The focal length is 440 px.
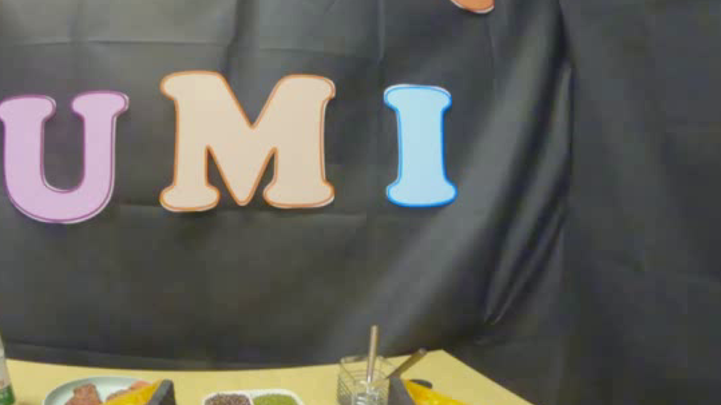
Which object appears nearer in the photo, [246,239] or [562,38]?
[246,239]

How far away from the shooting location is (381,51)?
39.42 inches

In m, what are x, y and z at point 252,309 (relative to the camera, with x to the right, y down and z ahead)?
(-0.230, 0.267, 0.905)

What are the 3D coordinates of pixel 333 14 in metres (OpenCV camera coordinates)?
(-0.049, -0.520, 0.968)

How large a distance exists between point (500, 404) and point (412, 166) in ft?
2.01

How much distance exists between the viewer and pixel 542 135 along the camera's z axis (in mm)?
1056

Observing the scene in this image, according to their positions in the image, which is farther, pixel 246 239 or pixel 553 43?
pixel 553 43

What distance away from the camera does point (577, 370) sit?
92.8 centimetres

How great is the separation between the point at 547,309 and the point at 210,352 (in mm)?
827

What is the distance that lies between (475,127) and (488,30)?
339 millimetres

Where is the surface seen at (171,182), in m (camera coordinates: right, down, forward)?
(-0.390, -0.050, 0.853)

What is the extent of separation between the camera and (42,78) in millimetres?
758

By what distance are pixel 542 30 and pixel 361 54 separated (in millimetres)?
540

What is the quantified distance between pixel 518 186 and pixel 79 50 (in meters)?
1.09

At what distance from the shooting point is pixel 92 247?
80.1 centimetres

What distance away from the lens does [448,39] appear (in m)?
1.06

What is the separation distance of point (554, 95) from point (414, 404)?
115.0 cm

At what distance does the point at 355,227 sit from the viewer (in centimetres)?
97.2

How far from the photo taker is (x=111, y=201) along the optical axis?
815 millimetres

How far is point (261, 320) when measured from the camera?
0.91 meters

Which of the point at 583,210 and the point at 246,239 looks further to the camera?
the point at 583,210
